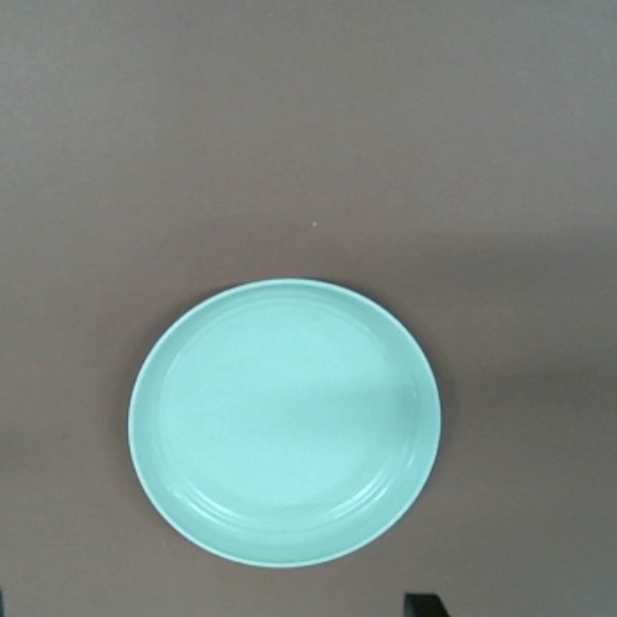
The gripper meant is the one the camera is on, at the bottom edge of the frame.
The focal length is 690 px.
Figure out whether the blue plate at x=284, y=412 lies left or right of the hand. right
